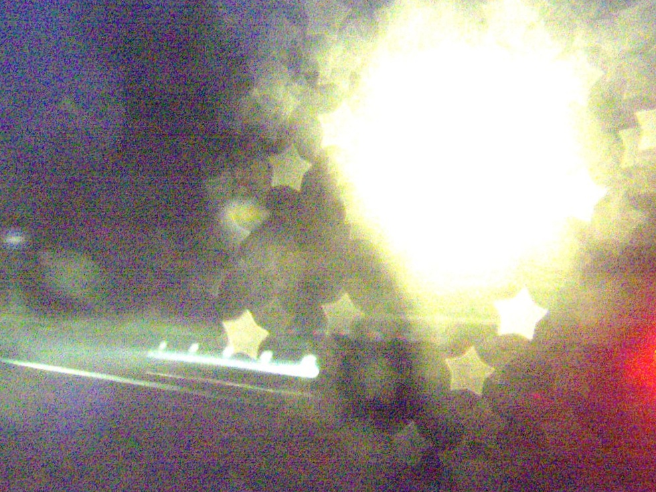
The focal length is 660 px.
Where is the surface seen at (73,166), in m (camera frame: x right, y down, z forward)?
(-17.93, -5.39, 45.79)

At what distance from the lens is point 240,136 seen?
46.0m

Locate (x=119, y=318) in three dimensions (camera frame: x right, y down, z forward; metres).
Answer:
(-5.69, 1.91, 17.75)

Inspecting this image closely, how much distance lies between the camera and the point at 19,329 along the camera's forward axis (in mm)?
18993

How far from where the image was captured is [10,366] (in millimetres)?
11101

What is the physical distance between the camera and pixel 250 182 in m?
43.8

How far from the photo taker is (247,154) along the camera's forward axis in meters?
44.1

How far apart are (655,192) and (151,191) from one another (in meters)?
46.7

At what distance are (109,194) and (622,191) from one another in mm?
43035

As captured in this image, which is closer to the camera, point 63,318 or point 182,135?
point 63,318

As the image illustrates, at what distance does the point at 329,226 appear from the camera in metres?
42.5

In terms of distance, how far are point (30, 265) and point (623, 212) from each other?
159 feet

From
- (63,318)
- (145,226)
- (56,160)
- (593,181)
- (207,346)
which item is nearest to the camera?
(207,346)

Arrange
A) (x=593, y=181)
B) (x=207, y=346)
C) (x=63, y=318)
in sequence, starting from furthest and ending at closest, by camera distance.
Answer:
(x=593, y=181), (x=63, y=318), (x=207, y=346)

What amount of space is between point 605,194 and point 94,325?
57.7m

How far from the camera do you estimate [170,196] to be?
4076 cm

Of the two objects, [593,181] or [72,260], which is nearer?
[72,260]

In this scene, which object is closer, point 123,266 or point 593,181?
point 123,266

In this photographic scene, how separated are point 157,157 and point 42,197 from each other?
9856 millimetres

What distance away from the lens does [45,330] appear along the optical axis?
18.1 meters

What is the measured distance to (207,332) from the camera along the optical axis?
14.6 m

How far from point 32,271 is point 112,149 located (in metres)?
9.53

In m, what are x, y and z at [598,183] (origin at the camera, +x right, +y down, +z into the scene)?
(24.78, -5.56, 62.63)
